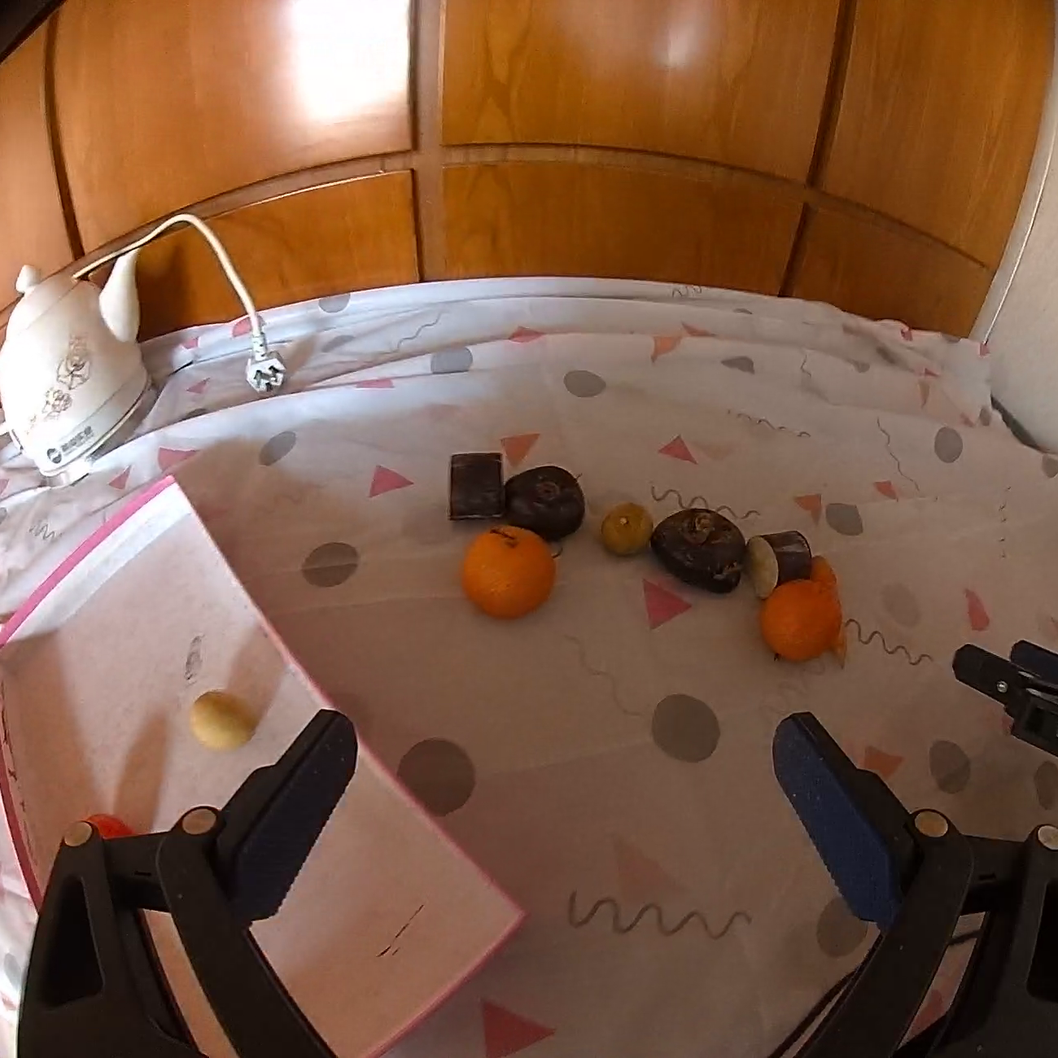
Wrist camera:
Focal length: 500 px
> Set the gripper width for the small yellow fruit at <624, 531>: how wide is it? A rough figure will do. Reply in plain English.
I'd estimate 25 mm.
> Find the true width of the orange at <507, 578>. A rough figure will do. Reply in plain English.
Approximately 39 mm.
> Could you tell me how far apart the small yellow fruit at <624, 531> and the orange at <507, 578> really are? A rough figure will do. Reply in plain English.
Just about 67 mm.
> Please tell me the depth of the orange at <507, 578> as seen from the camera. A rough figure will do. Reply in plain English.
204 mm or so.
